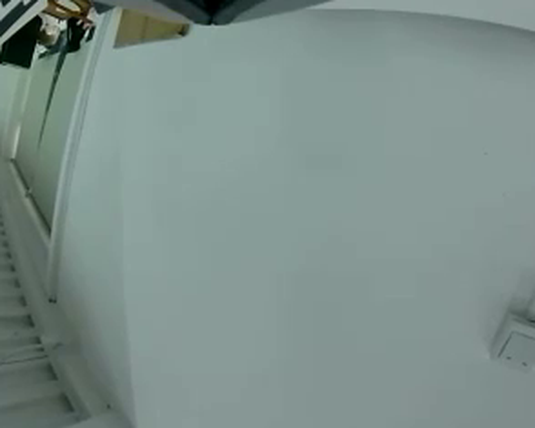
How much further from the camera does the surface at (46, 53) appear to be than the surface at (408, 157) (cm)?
Depth difference is 195.9 cm.
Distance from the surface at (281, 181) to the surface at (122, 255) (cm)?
My estimate is 76.0 cm.
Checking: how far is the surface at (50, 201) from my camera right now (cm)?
That's 205.6 cm.
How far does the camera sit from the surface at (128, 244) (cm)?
Looks like 99.2 cm.
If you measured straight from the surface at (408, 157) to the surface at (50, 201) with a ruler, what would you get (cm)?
Roughly 273.9 cm.
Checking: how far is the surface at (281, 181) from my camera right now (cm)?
I'd estimate 63.8 cm.
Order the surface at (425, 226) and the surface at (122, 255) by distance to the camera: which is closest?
That's the surface at (425, 226).
